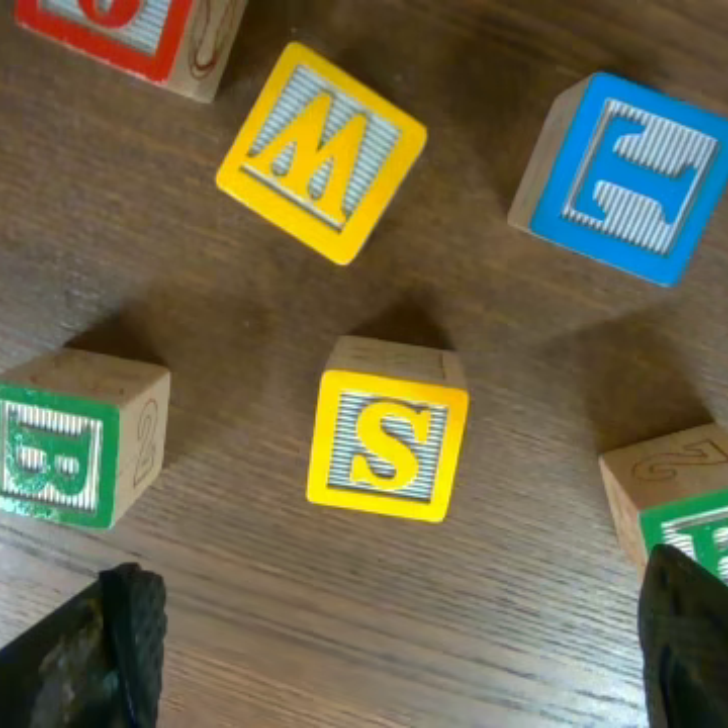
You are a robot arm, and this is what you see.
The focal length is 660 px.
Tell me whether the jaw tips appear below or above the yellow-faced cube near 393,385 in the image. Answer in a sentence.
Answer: In the image, the jaw tips are below the yellow-faced cube near 393,385.
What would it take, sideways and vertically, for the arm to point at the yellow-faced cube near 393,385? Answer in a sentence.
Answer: The move is 0.3 centimetres right and 1.1 centimetres up.
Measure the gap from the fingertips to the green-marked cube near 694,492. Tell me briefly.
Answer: approx 7.9 centimetres
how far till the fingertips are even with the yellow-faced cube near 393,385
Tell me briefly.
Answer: Looks like 4.6 centimetres.
